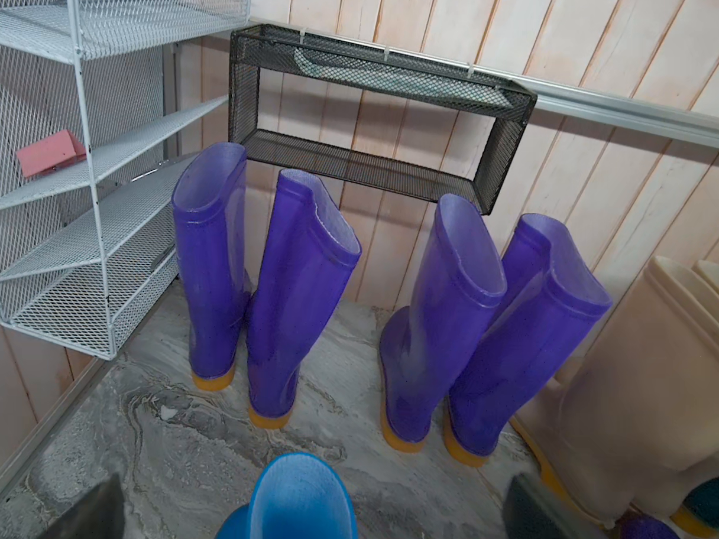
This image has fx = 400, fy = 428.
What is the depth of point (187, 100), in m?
0.614
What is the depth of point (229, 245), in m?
0.421
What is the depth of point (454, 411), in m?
0.490
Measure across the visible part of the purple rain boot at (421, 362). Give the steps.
Real size ≈ 27.7 cm
Edge pixels: (387, 442), (482, 221)
Apparent size = sqrt((482 - 387)^2 + (442 - 221)^2) = 241 px
